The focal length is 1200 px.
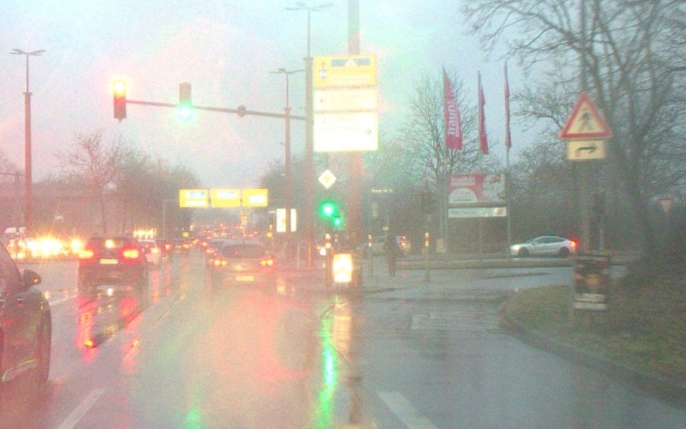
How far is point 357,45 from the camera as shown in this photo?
125 ft

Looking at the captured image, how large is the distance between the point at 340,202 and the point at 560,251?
60.9 ft

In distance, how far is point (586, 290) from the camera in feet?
65.2

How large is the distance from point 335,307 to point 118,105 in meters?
9.18

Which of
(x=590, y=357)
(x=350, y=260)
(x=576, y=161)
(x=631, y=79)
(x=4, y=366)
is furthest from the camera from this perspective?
(x=350, y=260)

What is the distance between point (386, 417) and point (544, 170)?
19.1 meters

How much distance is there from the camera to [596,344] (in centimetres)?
1681

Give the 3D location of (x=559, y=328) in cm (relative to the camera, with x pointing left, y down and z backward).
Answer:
(-357, 179, -2011)

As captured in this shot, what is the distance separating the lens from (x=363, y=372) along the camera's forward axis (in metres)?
38.1

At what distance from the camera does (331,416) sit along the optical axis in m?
38.0

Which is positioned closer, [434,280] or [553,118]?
[553,118]

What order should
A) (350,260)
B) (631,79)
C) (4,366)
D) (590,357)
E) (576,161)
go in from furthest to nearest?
(350,260)
(631,79)
(576,161)
(590,357)
(4,366)

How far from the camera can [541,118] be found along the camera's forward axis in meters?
20.0

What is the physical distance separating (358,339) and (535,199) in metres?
16.7

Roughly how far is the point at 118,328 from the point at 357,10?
12.3 meters

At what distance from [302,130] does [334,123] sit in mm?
1014

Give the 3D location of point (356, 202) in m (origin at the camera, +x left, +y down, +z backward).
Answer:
(-0.41, -0.35, -38.25)

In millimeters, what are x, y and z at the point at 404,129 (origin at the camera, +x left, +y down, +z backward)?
(-1917, -2525, -38145)

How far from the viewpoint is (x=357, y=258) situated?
36311 mm

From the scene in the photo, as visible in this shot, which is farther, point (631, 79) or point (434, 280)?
point (434, 280)

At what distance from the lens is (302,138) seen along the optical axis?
125ft

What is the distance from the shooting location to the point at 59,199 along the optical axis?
70.6 m

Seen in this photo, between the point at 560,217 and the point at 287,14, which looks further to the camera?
the point at 287,14
